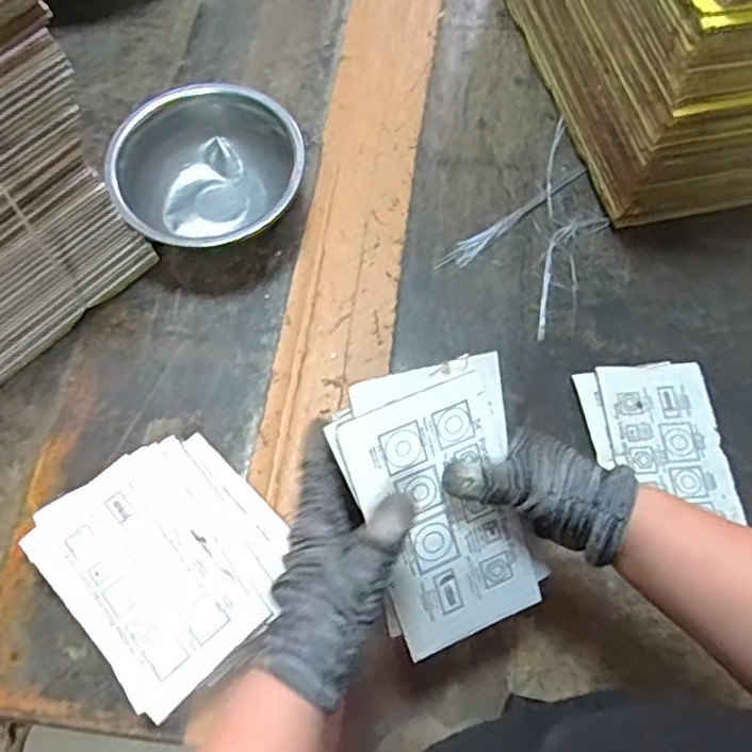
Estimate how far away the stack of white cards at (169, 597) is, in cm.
48.8
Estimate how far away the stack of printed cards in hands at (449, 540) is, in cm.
40.0
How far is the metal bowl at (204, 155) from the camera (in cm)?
61.3
